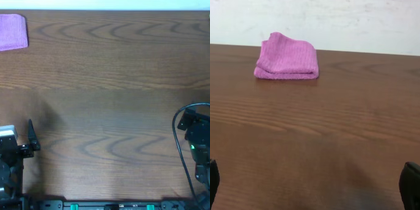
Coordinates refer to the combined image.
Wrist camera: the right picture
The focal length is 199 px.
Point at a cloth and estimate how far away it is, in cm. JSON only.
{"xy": [287, 59], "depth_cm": 49.4}
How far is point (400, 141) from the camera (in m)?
0.316
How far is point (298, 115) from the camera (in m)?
0.368
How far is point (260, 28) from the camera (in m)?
0.645
